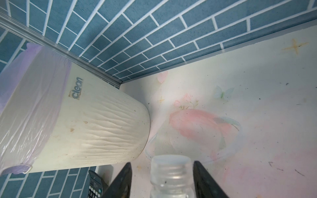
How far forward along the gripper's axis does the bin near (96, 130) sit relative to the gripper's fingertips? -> Roughly 13.6 cm
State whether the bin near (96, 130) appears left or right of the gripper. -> Left
